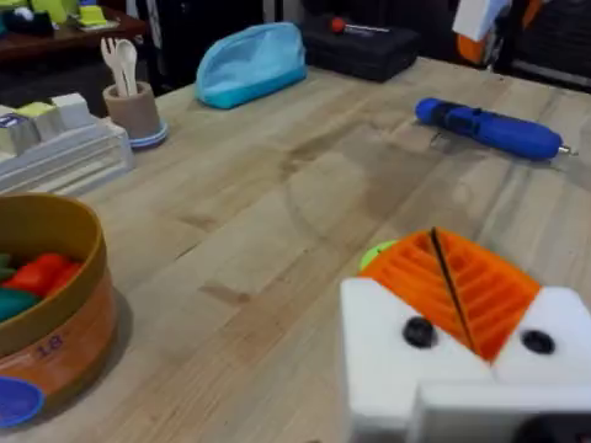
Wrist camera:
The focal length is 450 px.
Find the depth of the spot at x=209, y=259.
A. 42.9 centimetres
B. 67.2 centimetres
A
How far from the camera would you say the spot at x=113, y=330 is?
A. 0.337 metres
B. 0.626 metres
A
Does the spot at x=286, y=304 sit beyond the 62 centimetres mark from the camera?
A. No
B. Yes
A
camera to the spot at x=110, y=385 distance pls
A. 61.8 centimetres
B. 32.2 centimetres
B
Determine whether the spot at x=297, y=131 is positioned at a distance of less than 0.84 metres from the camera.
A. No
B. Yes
B
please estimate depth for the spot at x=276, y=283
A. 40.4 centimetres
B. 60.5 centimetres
A
